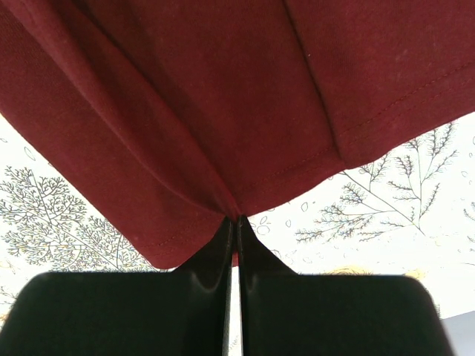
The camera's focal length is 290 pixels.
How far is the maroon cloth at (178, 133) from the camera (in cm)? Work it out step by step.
Physical span ≈ 19.0 cm
Edge pixels: (21, 133), (420, 133)
Apparent span = 420 - 21 = 399 px
Depth = focal length * physical span / apparent span = 290 * 19.0 / 399 = 13.8 cm
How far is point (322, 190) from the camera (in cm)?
16.4
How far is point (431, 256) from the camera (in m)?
0.21
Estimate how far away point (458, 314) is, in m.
0.26
